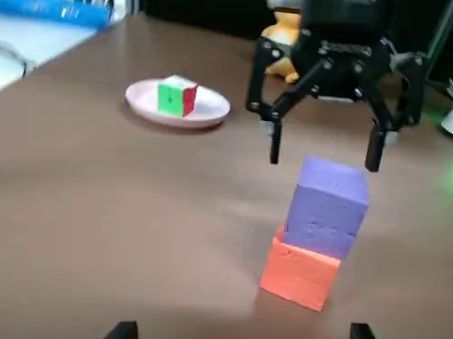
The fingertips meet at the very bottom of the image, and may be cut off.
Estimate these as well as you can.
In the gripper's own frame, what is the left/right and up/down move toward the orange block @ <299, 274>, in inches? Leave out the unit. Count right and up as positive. +1.4, -1.1
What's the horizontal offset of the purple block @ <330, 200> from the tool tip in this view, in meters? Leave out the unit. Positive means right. +0.058
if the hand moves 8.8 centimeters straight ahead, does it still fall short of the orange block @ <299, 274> yes
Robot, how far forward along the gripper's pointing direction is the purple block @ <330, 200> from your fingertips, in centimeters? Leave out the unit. 13.8
